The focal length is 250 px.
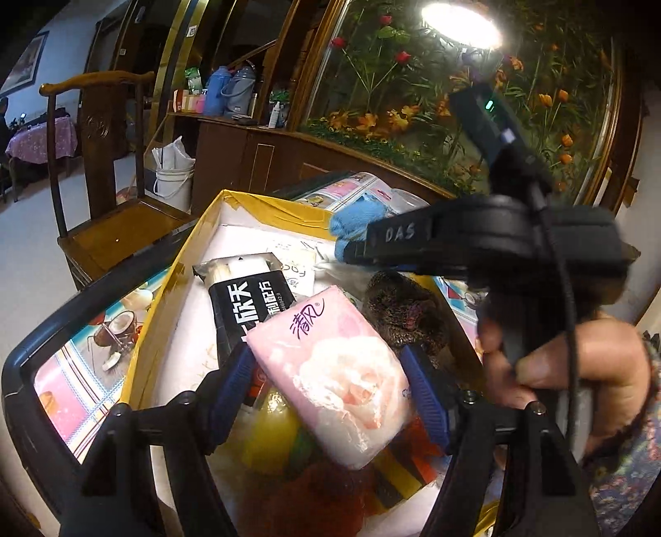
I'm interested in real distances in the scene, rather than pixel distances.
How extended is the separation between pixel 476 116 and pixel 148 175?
2.193 meters

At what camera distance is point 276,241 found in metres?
0.271

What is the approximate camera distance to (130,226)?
632mm

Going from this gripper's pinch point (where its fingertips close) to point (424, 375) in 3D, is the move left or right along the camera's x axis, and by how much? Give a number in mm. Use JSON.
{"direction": "right", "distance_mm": 36}

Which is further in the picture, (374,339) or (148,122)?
(148,122)

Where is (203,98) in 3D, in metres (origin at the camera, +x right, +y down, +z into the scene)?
(-0.860, -1.229, 1.255)

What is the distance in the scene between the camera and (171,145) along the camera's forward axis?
1364 mm

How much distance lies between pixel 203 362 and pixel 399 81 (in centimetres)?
151.0

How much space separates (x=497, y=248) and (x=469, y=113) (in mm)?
80

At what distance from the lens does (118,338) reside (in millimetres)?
133

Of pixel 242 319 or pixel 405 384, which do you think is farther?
pixel 242 319

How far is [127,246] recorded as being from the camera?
1.847 feet

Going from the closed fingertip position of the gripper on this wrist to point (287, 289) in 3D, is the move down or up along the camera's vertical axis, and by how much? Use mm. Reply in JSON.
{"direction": "up", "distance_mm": 27}

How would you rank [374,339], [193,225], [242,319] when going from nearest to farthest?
[374,339]
[242,319]
[193,225]

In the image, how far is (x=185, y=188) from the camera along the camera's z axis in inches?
60.80

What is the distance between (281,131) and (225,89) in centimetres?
51.2

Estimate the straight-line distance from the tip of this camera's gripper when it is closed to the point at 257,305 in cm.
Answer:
5.0

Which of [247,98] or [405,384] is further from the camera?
[247,98]

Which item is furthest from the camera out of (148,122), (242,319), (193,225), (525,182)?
(148,122)

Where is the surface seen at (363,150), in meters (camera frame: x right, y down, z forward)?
(0.192, -0.708, 1.284)

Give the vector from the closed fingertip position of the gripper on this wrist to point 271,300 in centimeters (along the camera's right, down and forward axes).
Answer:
(-3.5, -2.1, 2.3)

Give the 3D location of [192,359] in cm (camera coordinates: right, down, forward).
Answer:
(-8.6, 5.2, 13.8)

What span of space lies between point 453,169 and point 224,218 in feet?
4.443

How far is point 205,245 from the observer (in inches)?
8.57

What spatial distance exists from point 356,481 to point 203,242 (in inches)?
8.64

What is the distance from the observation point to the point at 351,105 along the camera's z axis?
47.65 inches

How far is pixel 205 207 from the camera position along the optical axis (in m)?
1.591
